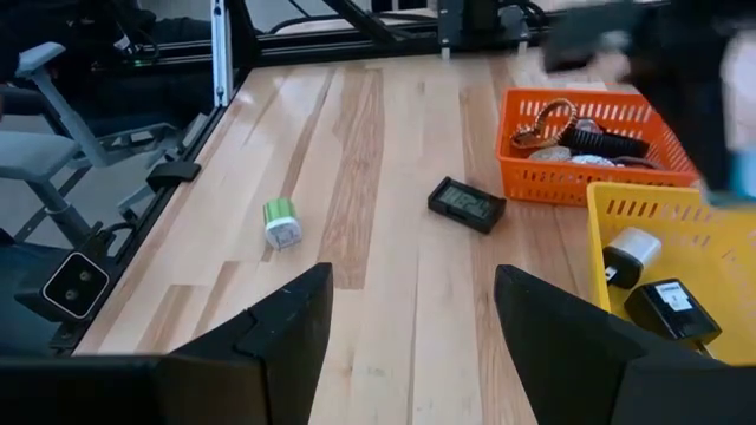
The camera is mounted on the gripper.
Input: sideways and vertical correction to aim the gripper at the black adapter located at (665, 311)? No need to be exact. Use a full sentence.
Output: The planar move that aligns the end effector with the black adapter located at (665, 311) is 17 cm right and 8 cm down.
Input: What's the distance from the claw tips to the small black clock? No need to be exact. Use a full sentence.
Output: The separation between the fingertips and the small black clock measures 25 cm.
Input: fingers to the red basket located at (549, 182) how far
No need to be exact. Reply in plain English.
Output: Straight-line range from the fingertips to the red basket located at (549, 182): 26 cm.
Input: Which way is the yellow basket located at (706, 235), left or right of the gripper jaws? Use a full sentence.
Output: Horizontally, the yellow basket located at (706, 235) is offset from the gripper to the right.
